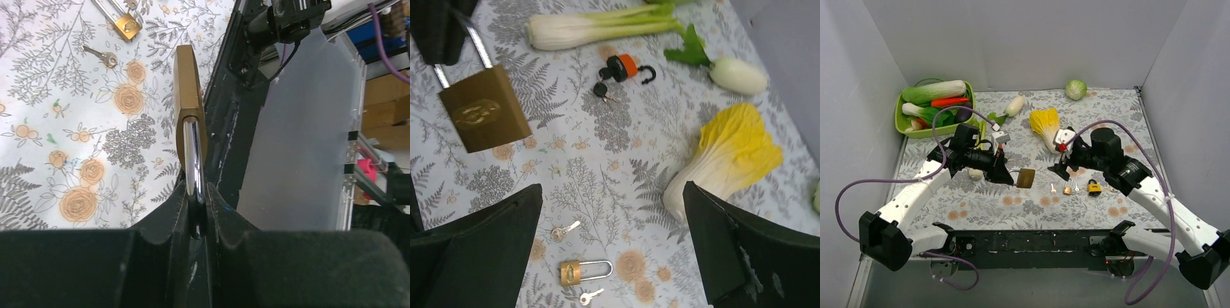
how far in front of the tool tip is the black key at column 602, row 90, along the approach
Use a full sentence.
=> The black key at column 602, row 90 lies ahead of the gripper tips, along the gripper axis, by 0.277 m.
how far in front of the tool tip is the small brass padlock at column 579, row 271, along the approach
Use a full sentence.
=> The small brass padlock at column 579, row 271 lies ahead of the gripper tips, along the gripper axis, by 0.018 m.
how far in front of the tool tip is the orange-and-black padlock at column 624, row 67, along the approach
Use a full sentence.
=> The orange-and-black padlock at column 624, row 67 lies ahead of the gripper tips, along the gripper axis, by 0.317 m.
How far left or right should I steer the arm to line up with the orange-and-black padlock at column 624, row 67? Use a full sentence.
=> With respect to the gripper tips, the lateral displacement of the orange-and-black padlock at column 624, row 67 is 0.017 m to the right.
